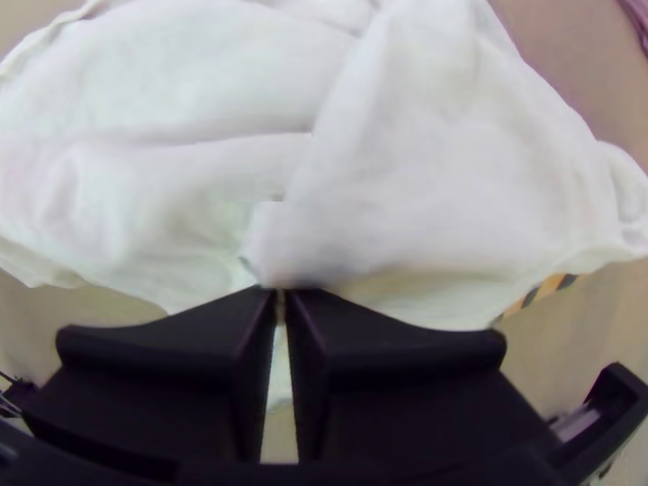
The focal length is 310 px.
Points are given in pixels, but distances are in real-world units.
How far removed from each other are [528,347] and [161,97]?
0.325 meters

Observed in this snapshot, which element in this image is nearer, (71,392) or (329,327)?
(71,392)

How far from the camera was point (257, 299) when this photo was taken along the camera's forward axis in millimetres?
84

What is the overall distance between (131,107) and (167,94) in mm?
21

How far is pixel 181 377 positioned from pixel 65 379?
20 mm

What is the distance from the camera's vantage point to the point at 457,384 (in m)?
0.042

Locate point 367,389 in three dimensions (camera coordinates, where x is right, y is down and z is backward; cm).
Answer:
(0.7, 2.2, -4.2)

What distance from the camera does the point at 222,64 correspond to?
0.401ft

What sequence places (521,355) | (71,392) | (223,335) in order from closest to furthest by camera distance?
(71,392)
(223,335)
(521,355)

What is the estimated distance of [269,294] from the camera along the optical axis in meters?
0.090

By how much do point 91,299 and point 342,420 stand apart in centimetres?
25.6

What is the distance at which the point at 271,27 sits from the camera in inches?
4.74

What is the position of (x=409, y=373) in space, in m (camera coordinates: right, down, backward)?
(0.013, 0.019, -0.041)

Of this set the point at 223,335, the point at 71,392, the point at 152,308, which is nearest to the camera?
the point at 71,392

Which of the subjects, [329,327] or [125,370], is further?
[329,327]

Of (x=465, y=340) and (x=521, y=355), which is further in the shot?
(x=521, y=355)

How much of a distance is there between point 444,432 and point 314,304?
0.050 m

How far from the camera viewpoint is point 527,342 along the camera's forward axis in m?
0.217

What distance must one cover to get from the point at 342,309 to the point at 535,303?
0.215 m

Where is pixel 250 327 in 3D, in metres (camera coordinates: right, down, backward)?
(-0.014, 0.017, -0.060)

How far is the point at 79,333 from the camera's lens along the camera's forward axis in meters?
0.035

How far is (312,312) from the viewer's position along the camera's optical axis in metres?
0.071

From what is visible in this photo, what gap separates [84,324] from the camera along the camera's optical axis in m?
0.211
